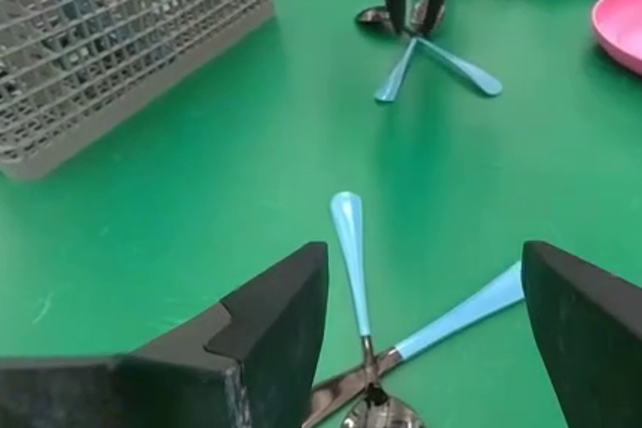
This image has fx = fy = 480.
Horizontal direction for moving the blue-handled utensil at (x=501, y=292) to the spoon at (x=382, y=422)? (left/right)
Left.
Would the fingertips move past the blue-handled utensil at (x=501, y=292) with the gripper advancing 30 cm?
Yes.
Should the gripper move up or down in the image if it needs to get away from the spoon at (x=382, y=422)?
Up.
